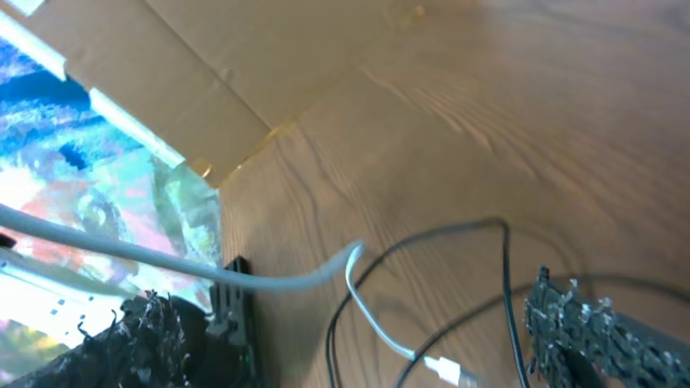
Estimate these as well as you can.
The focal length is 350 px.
| distant one of the surface at (x=590, y=36), the surface at (x=292, y=158) | The surface at (x=292, y=158) |
| farther from lens, the surface at (x=196, y=100) or the surface at (x=199, y=211) | The surface at (x=199, y=211) |
| 3D distance between the surface at (x=196, y=100) and the surface at (x=292, y=158) | 273 millimetres |
| the surface at (x=179, y=138) camera depth | 827 millimetres |
| the surface at (x=150, y=69) range from camera | 740 millimetres |
| depth reading for the surface at (x=162, y=122) | 799 millimetres |
| measured distance the surface at (x=162, y=122) to the surface at (x=590, y=36) | 814 millimetres |
